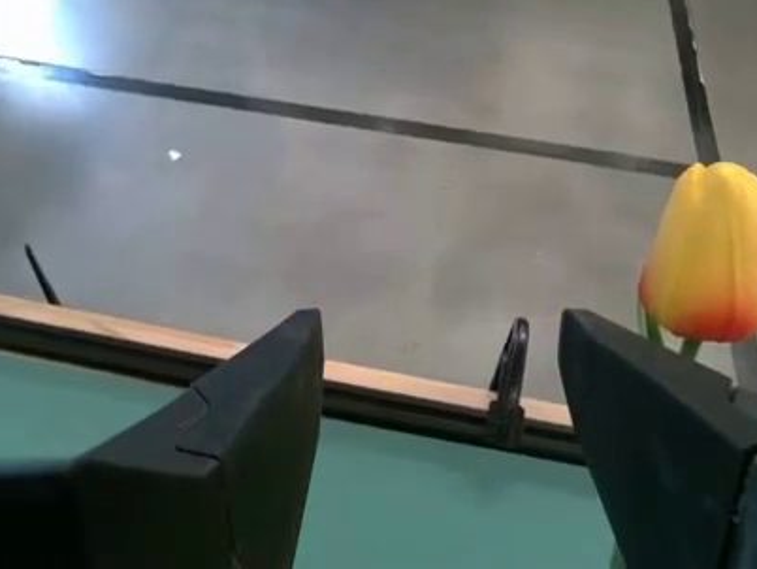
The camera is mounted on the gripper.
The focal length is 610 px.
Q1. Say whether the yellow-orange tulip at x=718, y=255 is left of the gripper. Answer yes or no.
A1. No

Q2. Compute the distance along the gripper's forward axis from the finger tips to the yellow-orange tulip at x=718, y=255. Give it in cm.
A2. About 4 cm

